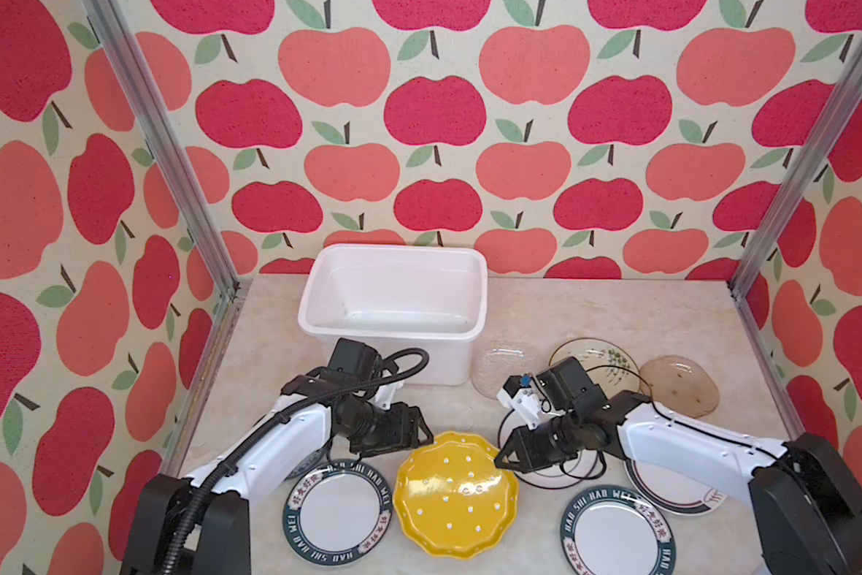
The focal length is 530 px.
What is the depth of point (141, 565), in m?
0.45
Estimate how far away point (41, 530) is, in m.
0.71
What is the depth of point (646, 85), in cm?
93.8
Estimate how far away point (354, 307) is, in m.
1.16
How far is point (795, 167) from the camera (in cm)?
102.4
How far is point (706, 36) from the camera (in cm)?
88.1
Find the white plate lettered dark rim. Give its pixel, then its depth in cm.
(617, 538), 86.0 cm
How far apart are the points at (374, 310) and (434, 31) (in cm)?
55.4
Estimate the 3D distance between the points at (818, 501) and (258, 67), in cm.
99.6
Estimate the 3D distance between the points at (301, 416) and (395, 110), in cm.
62.3
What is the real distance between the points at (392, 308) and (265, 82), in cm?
49.2
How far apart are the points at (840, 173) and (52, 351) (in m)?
1.30
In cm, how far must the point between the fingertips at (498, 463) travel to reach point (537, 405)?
12.5
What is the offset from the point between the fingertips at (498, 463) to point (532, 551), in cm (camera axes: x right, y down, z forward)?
5.4, 13.7, -1.5
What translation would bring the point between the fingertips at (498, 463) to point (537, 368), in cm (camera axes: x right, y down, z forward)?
9.5, -14.1, 20.4
